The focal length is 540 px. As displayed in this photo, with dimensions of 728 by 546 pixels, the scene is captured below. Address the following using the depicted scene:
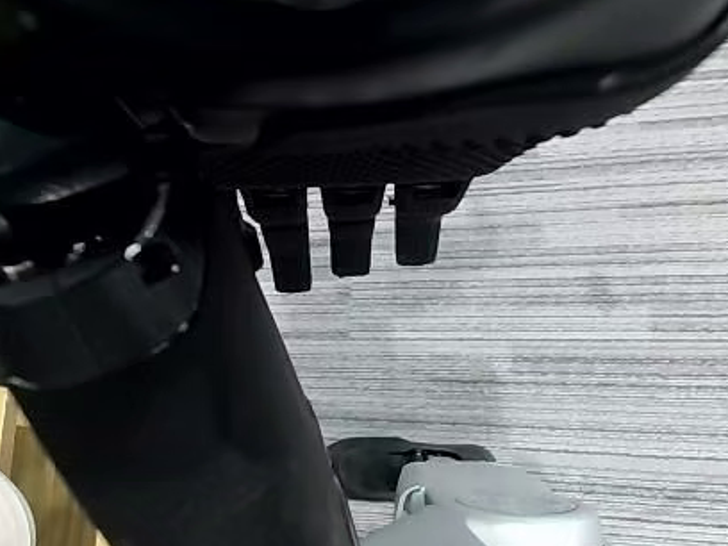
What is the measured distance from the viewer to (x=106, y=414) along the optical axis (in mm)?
63

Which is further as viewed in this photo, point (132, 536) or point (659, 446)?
point (659, 446)

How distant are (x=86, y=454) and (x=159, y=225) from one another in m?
0.032

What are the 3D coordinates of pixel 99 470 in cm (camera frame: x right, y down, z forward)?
(-3.5, 2.6, 6.6)

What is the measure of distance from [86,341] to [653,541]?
26.21 inches

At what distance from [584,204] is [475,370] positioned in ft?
0.750

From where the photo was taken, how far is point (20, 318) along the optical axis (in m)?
0.057

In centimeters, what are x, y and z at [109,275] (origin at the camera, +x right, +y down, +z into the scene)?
(-2.9, 0.0, 5.8)

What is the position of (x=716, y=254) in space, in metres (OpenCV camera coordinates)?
(0.373, -0.018, 0.630)

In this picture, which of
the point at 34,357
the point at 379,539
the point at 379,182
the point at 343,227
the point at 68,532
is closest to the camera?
the point at 34,357

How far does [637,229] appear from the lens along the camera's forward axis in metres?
0.645

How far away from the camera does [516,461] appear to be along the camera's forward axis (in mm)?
595

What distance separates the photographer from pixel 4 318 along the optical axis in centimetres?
5.7

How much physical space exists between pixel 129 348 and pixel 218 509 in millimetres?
28

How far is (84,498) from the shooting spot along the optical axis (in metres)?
0.070

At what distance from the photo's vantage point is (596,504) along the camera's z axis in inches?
22.97

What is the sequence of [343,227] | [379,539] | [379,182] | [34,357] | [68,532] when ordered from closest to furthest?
[34,357]
[379,182]
[343,227]
[379,539]
[68,532]

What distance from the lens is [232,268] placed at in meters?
0.072

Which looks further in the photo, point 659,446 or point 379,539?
point 659,446

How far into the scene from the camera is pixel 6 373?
0.061 meters

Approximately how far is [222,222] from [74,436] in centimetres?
3.4

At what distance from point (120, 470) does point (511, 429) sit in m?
0.588
